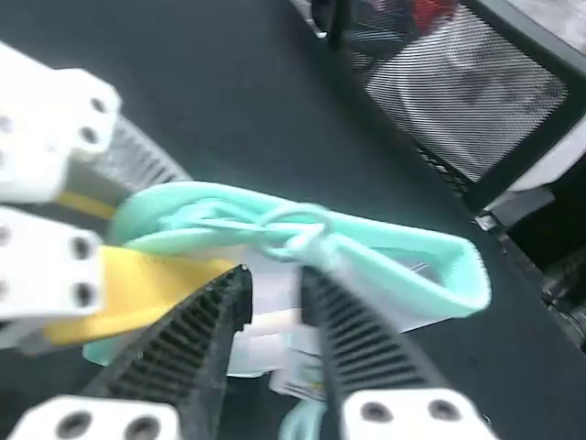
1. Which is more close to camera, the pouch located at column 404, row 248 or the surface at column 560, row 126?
The pouch located at column 404, row 248
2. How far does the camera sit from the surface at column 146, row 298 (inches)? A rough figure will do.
About 5 inches
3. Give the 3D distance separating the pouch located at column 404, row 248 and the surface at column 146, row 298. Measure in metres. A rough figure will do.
About 0.10 metres
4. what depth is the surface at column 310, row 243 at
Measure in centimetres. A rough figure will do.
About 13 centimetres
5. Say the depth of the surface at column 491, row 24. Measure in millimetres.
About 441 millimetres
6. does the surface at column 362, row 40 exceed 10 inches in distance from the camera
Yes
